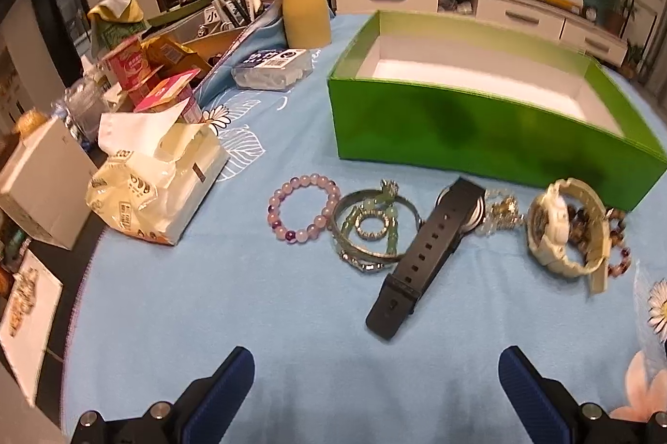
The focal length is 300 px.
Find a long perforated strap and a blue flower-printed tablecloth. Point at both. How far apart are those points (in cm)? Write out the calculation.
Long perforated strap: at (419, 257), depth ~ 15.7 cm
Blue flower-printed tablecloth: at (172, 324), depth ~ 16.1 cm
Difference across the image ~ 16.4 cm
Depth difference = 16.1 - 15.7 = 0.4 cm
Distance = sqrt(difference across the image**2 + depth difference**2) = sqrt(16.4**2 + 0.4**2) = 16.4 cm
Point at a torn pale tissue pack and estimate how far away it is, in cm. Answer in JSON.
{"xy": [153, 189], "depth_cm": 16.0}
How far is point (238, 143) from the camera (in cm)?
23.8
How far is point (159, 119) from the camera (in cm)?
17.3
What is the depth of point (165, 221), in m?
0.175
